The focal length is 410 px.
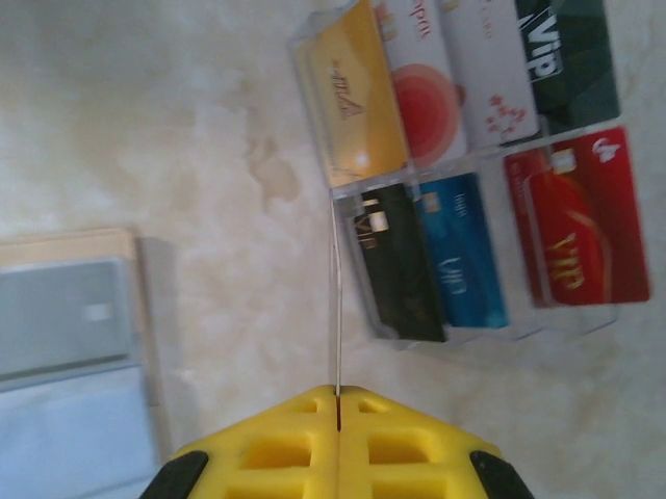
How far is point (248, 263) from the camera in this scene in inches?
9.69

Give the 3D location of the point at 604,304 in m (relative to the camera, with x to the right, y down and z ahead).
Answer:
(0.140, 0.026, 0.209)

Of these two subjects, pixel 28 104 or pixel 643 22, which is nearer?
pixel 28 104

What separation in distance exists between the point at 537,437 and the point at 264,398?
22.8 centimetres

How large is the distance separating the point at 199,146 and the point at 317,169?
0.235 feet

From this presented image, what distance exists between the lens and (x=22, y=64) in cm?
20.4

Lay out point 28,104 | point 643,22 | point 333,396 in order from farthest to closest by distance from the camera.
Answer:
point 643,22, point 28,104, point 333,396

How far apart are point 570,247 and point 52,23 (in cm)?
29.0

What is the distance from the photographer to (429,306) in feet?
0.769

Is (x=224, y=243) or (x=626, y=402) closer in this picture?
(x=224, y=243)

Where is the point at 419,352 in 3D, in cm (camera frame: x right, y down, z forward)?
(6.1, 7.0, 28.8)

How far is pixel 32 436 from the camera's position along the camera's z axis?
0.685 ft

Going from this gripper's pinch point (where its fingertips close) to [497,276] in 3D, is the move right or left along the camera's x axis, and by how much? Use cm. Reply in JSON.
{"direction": "right", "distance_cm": 8.7}

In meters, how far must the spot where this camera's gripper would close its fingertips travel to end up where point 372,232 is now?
0.160

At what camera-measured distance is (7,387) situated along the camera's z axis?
0.204 metres

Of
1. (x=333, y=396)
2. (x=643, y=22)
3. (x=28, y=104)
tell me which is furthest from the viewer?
(x=643, y=22)

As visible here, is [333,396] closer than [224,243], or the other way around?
[333,396]

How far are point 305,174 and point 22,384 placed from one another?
18.8 centimetres

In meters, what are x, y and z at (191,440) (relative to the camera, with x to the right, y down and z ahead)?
(-0.084, 0.111, 0.241)

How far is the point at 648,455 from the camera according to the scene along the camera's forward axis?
1.221 ft

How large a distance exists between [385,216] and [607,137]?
114 mm

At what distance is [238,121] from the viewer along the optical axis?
0.786ft

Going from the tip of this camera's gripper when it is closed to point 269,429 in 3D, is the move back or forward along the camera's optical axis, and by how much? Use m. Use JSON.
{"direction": "back", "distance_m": 0.023}

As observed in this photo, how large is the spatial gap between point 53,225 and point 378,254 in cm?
17.8

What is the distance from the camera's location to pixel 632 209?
194 mm

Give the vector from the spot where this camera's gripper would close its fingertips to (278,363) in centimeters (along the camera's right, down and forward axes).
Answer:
(-3.5, 3.3, 16.3)

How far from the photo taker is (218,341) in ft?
0.797
